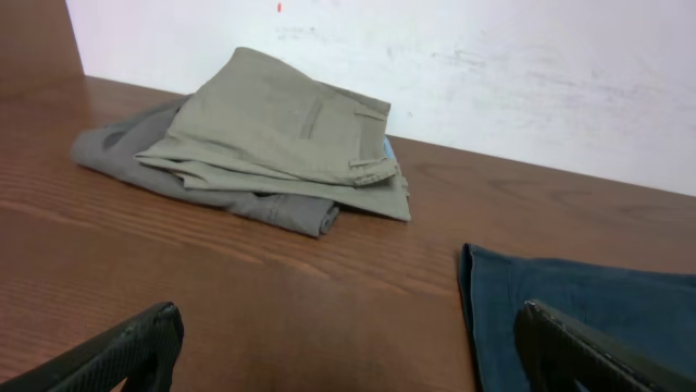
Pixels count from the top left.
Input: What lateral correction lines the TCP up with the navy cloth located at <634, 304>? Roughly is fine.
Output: 27 cm to the right
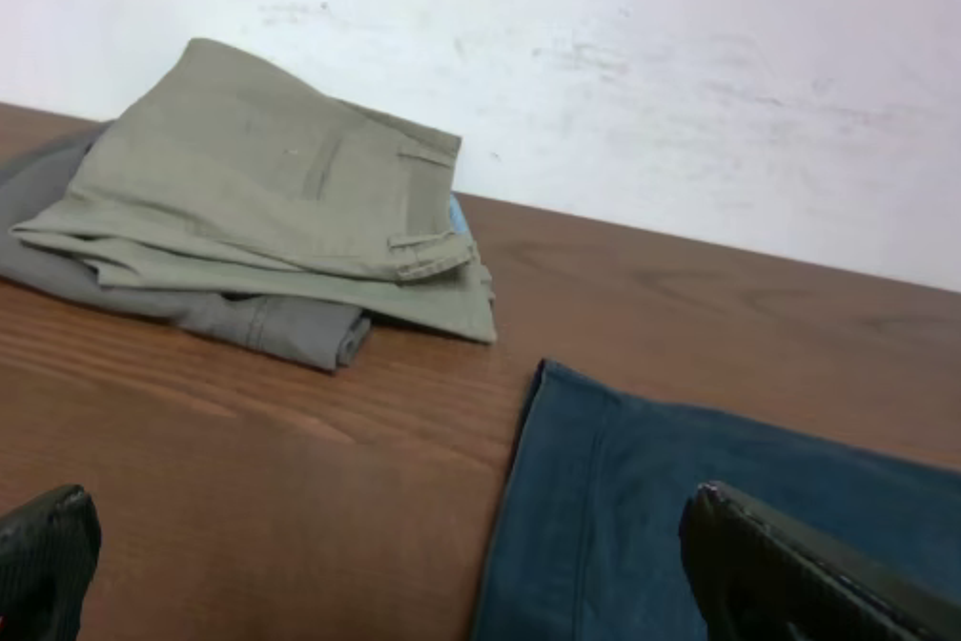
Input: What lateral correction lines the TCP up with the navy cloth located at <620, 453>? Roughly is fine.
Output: 12 cm to the right
